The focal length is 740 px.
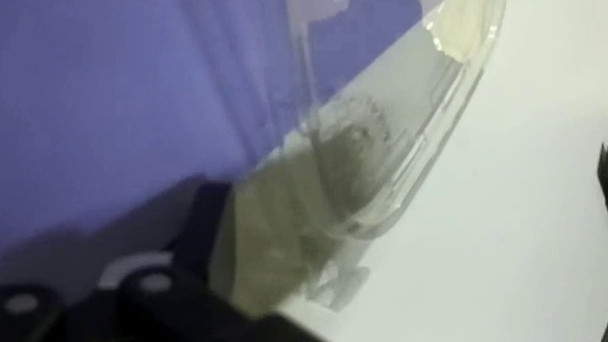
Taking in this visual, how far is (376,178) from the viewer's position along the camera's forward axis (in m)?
0.22

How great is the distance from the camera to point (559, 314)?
14.05 inches

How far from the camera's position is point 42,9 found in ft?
0.42

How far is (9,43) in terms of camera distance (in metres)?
0.12

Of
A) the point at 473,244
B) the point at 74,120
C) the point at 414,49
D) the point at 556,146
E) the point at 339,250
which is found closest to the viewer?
the point at 74,120

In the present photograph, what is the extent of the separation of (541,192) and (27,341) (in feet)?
0.94

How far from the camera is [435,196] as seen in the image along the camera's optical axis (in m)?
0.25

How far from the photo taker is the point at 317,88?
19.6cm

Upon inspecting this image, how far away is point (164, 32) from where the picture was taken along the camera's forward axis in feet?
0.49

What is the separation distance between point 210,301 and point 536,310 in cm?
25.2

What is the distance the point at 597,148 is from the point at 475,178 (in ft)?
0.60

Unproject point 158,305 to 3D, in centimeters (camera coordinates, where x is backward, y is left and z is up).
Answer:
(-11.0, 2.1, -2.0)

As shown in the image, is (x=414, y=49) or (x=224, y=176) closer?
(x=224, y=176)

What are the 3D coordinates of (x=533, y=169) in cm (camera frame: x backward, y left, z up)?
(-33.6, -10.3, 0.1)

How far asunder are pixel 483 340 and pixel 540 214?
8.6 centimetres

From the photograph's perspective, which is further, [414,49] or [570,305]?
[570,305]

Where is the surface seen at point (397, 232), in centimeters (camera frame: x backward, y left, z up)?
(-22.9, -2.8, -1.9)

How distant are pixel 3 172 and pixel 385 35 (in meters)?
0.14

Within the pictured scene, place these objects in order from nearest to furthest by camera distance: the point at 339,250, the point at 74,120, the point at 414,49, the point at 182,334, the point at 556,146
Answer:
the point at 182,334 → the point at 74,120 → the point at 339,250 → the point at 414,49 → the point at 556,146

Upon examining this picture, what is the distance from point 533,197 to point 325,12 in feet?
0.57

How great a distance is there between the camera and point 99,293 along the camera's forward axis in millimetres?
121

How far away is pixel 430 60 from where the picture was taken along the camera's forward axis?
0.25 m

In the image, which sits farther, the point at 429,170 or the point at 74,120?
the point at 429,170
